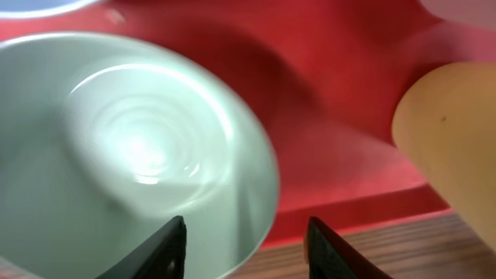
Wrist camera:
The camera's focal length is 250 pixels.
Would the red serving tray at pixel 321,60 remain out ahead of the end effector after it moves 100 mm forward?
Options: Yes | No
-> No
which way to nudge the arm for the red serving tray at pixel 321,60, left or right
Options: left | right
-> right
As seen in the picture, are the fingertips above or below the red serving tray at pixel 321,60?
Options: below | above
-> below
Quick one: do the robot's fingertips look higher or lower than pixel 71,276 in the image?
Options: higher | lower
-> higher
